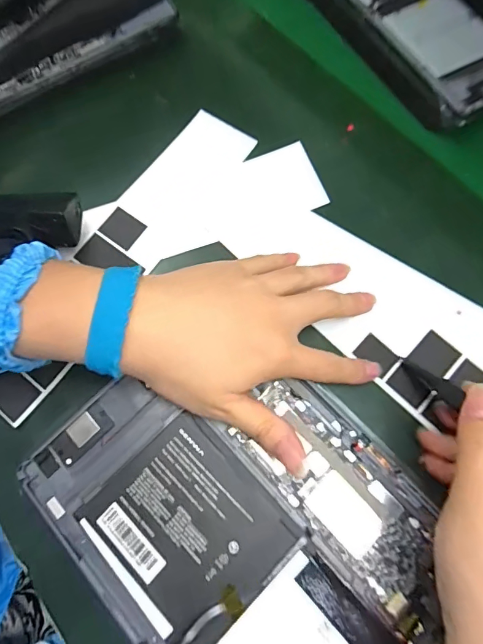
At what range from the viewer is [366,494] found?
27.3 cm

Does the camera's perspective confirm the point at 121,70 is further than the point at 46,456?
Yes

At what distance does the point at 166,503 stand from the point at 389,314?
0.613 ft

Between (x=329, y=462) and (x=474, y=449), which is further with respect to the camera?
(x=329, y=462)

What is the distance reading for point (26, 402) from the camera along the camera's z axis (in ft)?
0.92

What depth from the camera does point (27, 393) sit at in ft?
0.93

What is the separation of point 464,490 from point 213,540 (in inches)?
5.16

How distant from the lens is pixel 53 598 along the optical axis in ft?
0.90

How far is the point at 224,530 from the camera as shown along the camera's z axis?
10.36 inches

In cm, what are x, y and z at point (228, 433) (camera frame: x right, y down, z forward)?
(-1.1, 6.4, 27.6)

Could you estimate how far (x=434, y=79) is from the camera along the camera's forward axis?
0.34m

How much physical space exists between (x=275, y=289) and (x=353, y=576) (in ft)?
0.53

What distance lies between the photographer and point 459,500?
8.93 inches

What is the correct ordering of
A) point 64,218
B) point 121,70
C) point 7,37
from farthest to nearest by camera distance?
point 121,70 > point 7,37 > point 64,218

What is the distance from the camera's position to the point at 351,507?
0.27m

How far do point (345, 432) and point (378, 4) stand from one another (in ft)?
1.15

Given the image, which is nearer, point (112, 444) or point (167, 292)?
point (167, 292)

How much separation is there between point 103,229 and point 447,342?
0.25m

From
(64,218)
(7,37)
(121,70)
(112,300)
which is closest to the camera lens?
(112,300)

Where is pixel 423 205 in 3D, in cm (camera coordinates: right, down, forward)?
(13.2, -9.0, 33.5)

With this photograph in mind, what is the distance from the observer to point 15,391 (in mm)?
283

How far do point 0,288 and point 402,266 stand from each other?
26.0cm

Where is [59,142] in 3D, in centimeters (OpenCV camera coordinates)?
(-16.5, -16.3, 35.9)
